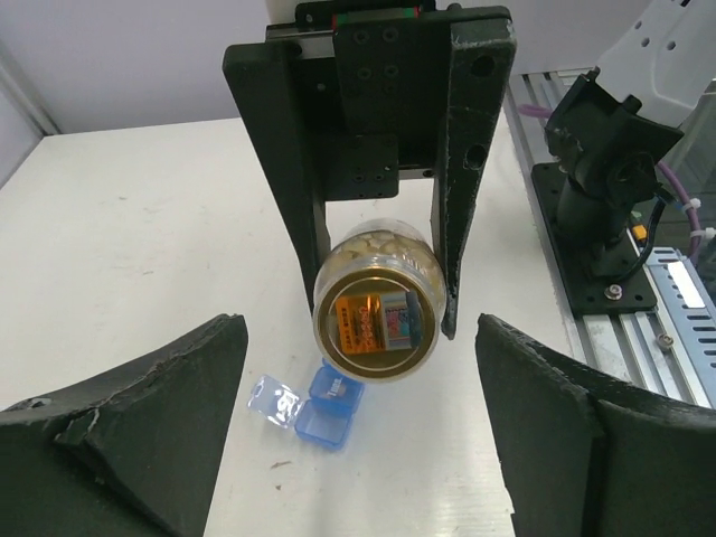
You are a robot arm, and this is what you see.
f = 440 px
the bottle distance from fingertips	0.8 inches
